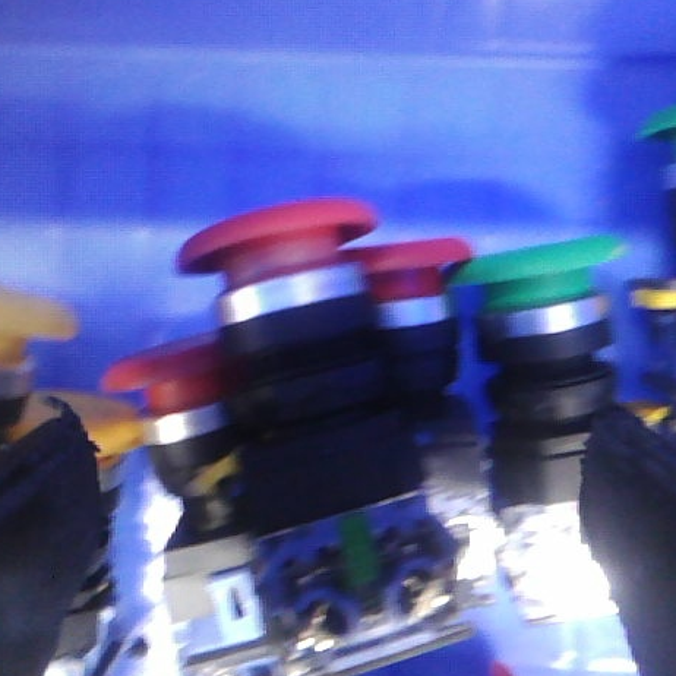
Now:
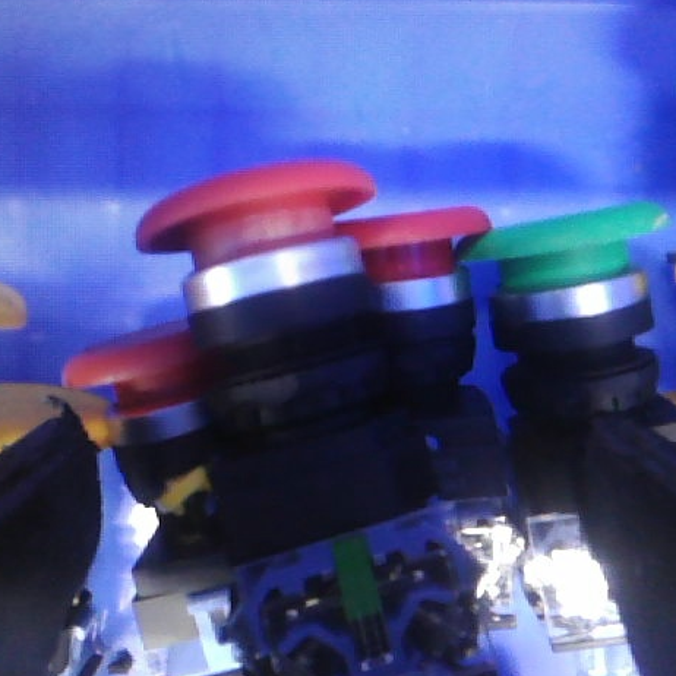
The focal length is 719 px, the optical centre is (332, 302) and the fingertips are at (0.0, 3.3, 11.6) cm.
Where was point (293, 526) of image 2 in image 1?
[307, 505]
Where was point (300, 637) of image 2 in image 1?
[311, 599]
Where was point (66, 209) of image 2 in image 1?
[101, 236]
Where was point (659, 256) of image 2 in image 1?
[618, 282]
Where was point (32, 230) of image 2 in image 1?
[70, 254]
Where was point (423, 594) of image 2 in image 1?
[414, 564]
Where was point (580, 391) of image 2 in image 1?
[548, 398]
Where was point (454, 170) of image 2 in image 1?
[442, 205]
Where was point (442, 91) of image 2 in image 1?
[433, 136]
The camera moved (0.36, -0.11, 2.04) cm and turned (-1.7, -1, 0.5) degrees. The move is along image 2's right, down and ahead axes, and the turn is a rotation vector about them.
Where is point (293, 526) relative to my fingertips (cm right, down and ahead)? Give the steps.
Same point in image 1: (307, 505)
Lens distortion: small
Without the rotation = (307, 505) rotated by (1.7, 1, -0.5) degrees = (321, 482)
Shift in y = 482 - 526 = -44 px
Pixels from centre = 482 - 302 = 180 px
Depth = (focal length * move down - pixels from centre * move ahead) / shift = (719 * (-0.11) - 180 * 2.04) / (-44) = (-79.09 - 367.2) / (-44) = -446.29 / (-44) = 10.1 cm
Right of the camera = (x - centre x) * depth / focal length = (293 - 332) * 10.1 / 719 = -0.5 cm
Down from the camera = (y - centre y) * depth / focal length = (526 - 302) * 10.1 / 719 = 3.1 cm
From the fingertips = (right, down, depth) - fingertips = (-0.5, 3.1, 10.1) - (0.0, 3.3, 11.6) = (-0.5, -0.2, -1.5) cm
Would the fingertips close on that exact spot? yes
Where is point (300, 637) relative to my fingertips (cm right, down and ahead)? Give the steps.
Same point in image 1: (311, 599)
Lens distortion: small
Without the rotation = (311, 599) rotated by (1.7, 1, -0.5) degrees = (326, 574)
Shift in y = 574 - 637 = -63 px
Pixels from centre = 574 - 302 = 272 px
Depth = (focal length * move down - pixels from centre * move ahead) / shift = (719 * (-0.11) - 272 * 2.04) / (-63) = (-79.09 - 554.88) / (-63) = -633.97 / (-63) = 10.1 cm
Right of the camera = (x - centre x) * depth / focal length = (300 - 332) * 10.1 / 719 = -0.4 cm
Down from the camera = (y - centre y) * depth / focal length = (637 - 302) * 10.1 / 719 = 4.7 cm
From the fingertips = (right, down, depth) - fingertips = (-0.4, 4.7, 10.1) - (0.0, 3.3, 11.6) = (-0.4, 1.4, -1.5) cm
Would the fingertips close on that exact spot? yes
